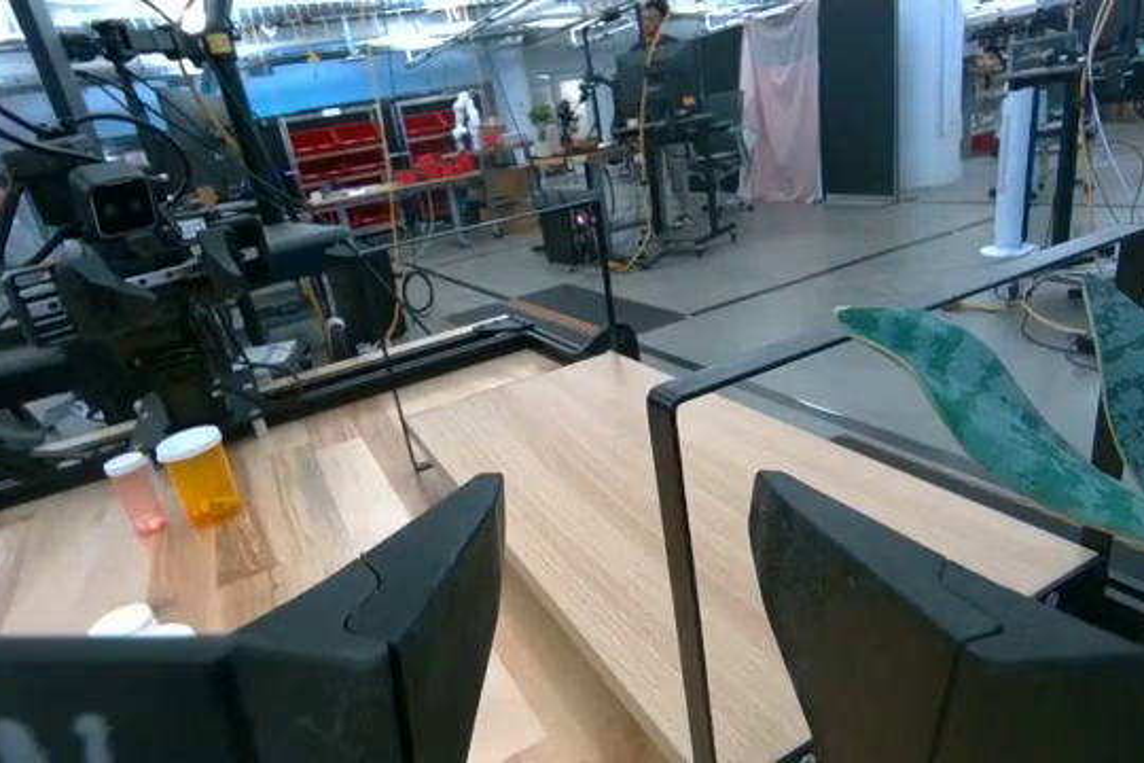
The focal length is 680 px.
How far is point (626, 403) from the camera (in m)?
0.456
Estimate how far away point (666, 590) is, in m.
0.279
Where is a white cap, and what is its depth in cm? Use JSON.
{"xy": [193, 441], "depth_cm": 47.4}
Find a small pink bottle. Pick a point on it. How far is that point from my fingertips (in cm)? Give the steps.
Where the fingertips would meet: pixel (632, 501), depth ≈ 10.9 cm
Small pink bottle: pixel (128, 469), depth ≈ 46.8 cm
Ahead = object depth - fingertip depth = 46.8 - 10.9 = 35.9 cm
Right of the fingertips ≈ -31.4 cm
Down from the fingertips ≈ 4.0 cm
Total distance = sqrt(ahead^2 + right^2 + down^2) = sqrt(35.9^2 + (-31.4)^2 + 4.0^2) = 47.9 cm
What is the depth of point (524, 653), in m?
0.321
